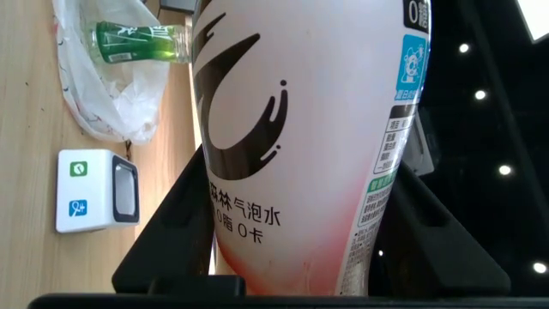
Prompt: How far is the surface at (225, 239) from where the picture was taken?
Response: 9.1 cm

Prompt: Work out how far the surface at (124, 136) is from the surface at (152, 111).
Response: 15.6 cm

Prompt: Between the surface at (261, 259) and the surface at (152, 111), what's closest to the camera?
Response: The surface at (261, 259)

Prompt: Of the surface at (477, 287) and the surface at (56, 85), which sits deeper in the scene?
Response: The surface at (56, 85)

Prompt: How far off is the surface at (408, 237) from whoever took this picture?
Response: 8.0 cm

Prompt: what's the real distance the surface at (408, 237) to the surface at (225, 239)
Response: 5.6 cm

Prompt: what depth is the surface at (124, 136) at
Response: 49.3 cm

